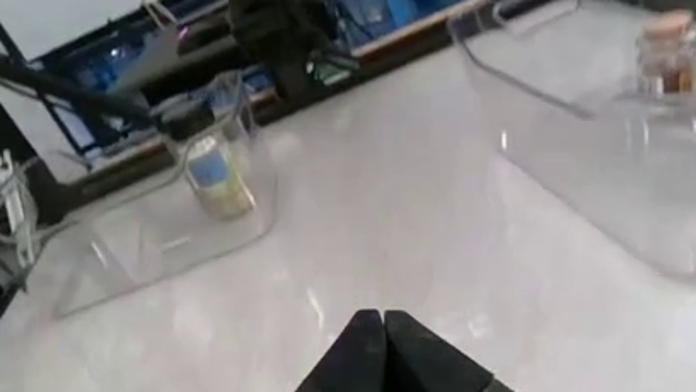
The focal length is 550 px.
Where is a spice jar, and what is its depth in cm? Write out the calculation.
Pixel: (667, 34)
Opposite edges: (665, 12), (665, 96)
Size in pixels = 96 - 12 = 84 px
Physical size ≈ 5.5 cm
Distance = focal length * physical size / size in pixels = 550 * 5.5 / 84 = 36.0 cm
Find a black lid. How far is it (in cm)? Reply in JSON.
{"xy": [185, 118], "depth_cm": 48.7}
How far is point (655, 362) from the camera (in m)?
0.245
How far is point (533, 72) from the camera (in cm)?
54.4
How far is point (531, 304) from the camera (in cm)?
30.1
